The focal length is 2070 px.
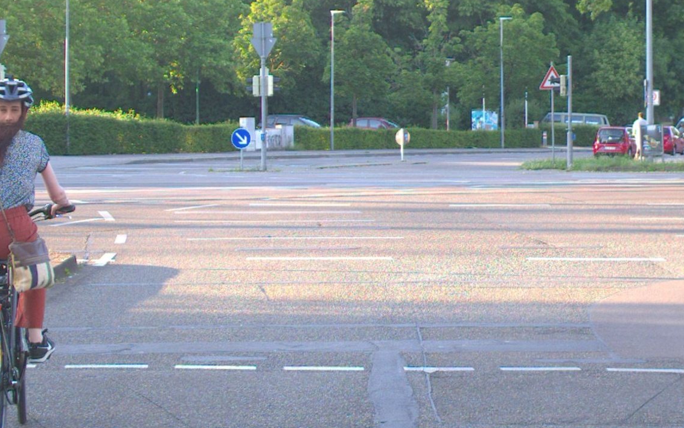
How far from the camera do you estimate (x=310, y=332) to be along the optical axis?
15.2 meters

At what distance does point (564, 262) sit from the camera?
72.4 feet

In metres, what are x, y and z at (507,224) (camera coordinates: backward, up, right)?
(-27.32, -0.14, 2.18)

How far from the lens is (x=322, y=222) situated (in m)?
27.7

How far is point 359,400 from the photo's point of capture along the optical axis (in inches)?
463

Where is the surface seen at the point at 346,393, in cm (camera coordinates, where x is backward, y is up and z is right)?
(-1215, -104, 3)

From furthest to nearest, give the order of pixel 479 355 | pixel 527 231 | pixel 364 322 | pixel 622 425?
pixel 527 231
pixel 364 322
pixel 479 355
pixel 622 425

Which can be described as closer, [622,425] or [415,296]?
[622,425]

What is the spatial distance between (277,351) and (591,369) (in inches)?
83.8

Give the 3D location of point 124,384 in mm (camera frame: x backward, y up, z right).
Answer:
(-12389, -1008, -1294)

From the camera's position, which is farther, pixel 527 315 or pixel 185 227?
pixel 185 227

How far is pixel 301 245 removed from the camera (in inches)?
941

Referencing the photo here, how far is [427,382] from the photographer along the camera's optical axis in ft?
41.2

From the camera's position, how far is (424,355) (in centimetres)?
1383

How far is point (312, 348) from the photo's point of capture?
46.2 feet

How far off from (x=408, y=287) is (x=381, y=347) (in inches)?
203

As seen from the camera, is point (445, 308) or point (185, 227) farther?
point (185, 227)

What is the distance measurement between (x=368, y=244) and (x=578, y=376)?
36.4 ft

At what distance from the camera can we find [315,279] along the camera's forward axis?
781 inches

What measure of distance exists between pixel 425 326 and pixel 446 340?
959mm

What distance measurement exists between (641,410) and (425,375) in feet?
6.07

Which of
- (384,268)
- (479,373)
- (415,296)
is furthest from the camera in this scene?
(384,268)

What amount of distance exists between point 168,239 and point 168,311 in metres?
8.13
